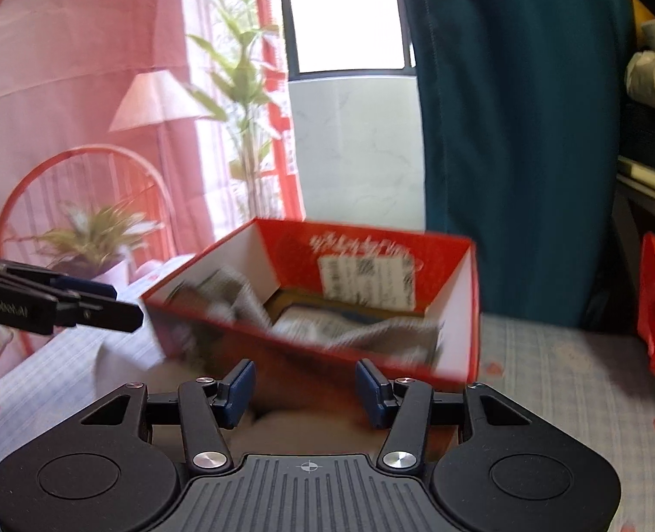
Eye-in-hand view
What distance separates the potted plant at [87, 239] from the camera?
approximately 487 millimetres
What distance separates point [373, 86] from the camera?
approximately 1720 millimetres
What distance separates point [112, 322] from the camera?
approximately 162 millimetres
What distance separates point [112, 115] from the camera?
approximately 474 millimetres
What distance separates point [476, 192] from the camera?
approximately 403 millimetres
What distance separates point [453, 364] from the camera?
approximately 216 millimetres
